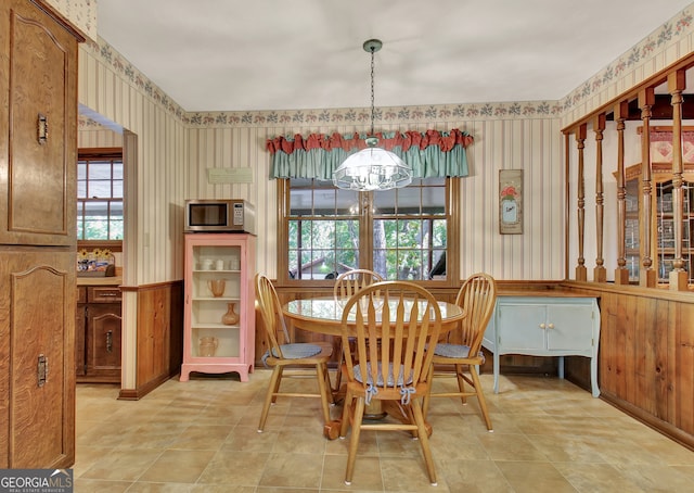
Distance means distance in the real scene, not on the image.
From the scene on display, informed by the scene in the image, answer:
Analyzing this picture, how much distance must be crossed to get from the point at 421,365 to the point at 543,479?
0.81 metres

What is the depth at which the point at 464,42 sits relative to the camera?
2.53 m

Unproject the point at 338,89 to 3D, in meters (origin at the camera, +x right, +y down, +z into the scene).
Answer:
(-0.07, -1.40, 3.23)

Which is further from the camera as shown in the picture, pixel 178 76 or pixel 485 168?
pixel 485 168

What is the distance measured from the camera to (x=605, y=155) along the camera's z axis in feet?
12.0

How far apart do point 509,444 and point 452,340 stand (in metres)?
1.43

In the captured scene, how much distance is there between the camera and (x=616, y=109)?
281 cm

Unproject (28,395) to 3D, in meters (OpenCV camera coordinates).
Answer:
(-1.35, 0.63, 1.54)

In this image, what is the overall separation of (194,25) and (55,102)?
43.1 inches

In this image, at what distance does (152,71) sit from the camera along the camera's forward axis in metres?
2.92

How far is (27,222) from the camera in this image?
1521 millimetres

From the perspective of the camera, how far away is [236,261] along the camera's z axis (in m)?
3.47

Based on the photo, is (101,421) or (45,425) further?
(101,421)

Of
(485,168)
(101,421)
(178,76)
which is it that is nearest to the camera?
(101,421)

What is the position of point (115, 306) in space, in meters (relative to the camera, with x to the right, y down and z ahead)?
(-1.92, 0.50, 3.00)

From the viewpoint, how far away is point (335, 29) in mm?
2395

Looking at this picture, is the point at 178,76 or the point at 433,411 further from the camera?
the point at 178,76

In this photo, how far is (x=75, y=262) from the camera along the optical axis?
1.82m

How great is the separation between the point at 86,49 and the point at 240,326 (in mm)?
2328

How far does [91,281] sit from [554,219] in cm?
420

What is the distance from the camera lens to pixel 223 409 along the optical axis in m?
2.57

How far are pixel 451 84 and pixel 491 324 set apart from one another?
2.06 metres

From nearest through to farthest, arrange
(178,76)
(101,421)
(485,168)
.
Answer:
(101,421) → (178,76) → (485,168)
